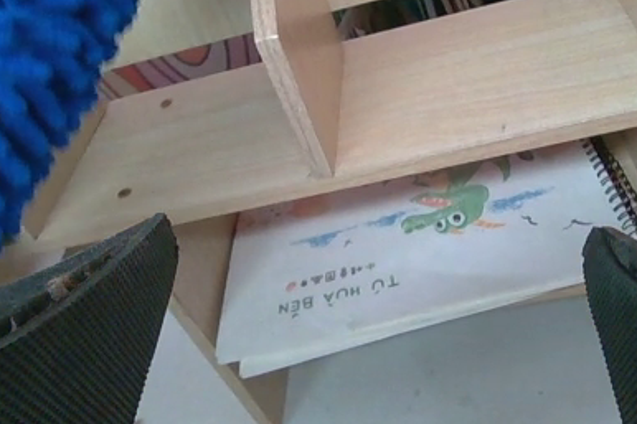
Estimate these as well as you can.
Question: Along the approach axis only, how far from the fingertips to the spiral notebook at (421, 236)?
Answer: 6.6 inches.

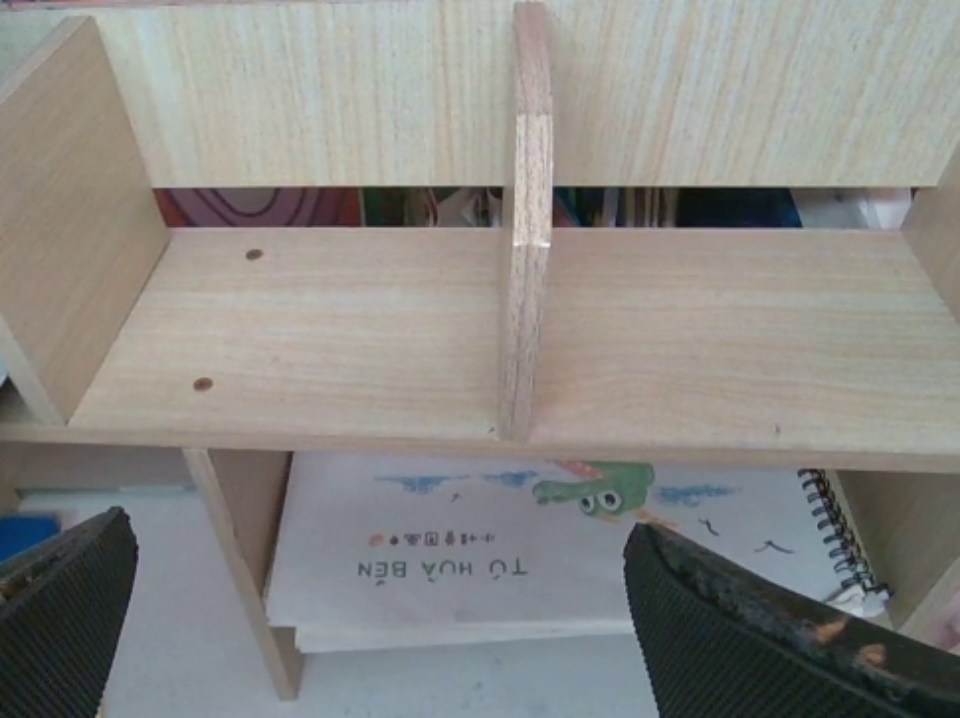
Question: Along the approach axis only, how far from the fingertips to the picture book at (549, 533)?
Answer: 5.5 inches.

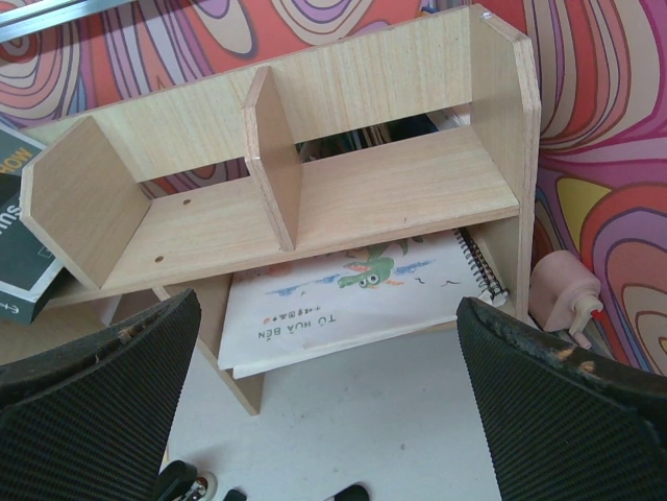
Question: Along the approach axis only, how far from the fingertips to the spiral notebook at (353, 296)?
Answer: 6.5 inches.

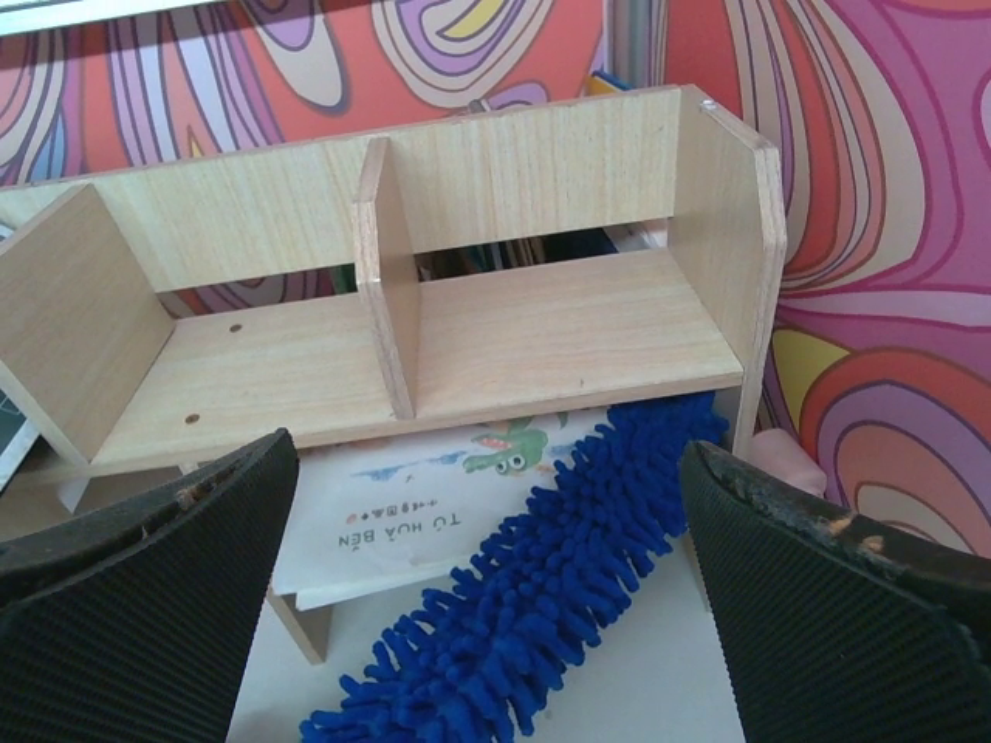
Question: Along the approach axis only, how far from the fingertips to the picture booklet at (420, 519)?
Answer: 4.4 inches.

